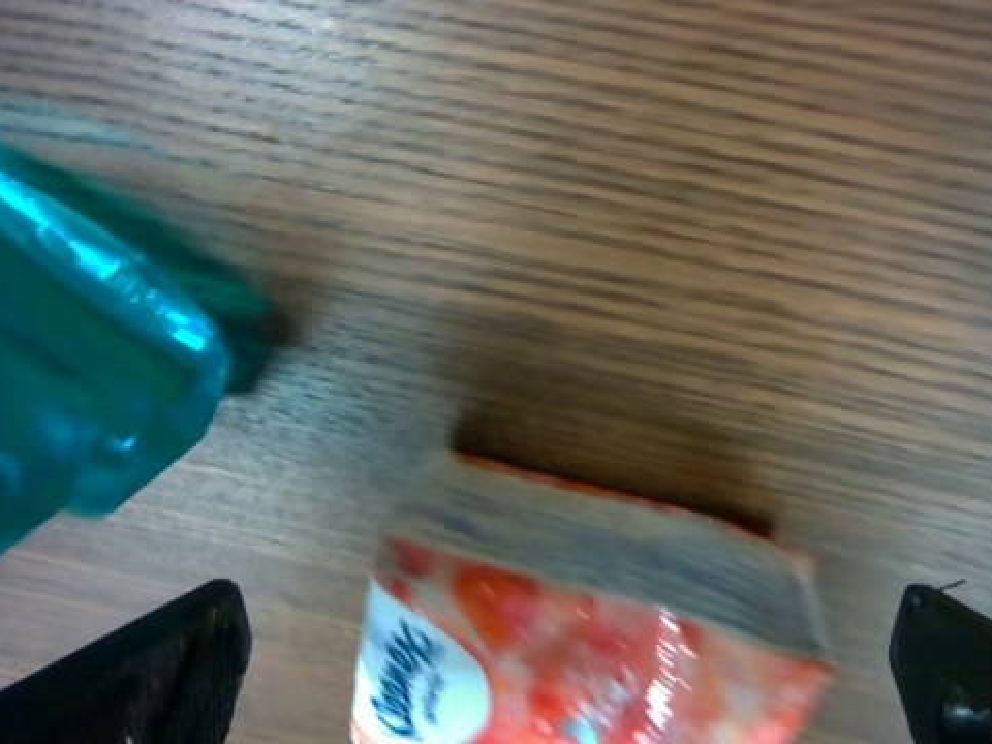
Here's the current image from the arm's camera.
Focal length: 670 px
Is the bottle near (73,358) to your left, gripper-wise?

Yep

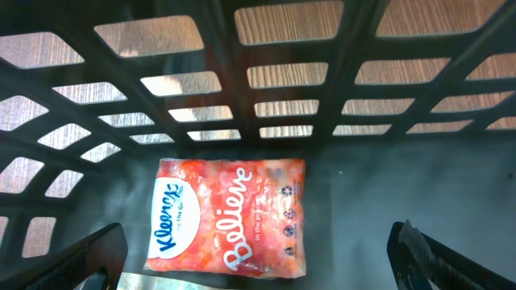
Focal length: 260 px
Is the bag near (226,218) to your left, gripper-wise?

Yep

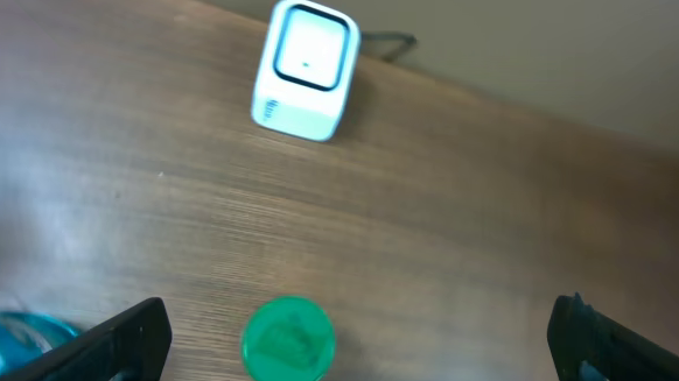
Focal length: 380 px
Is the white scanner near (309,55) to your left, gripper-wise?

Yep

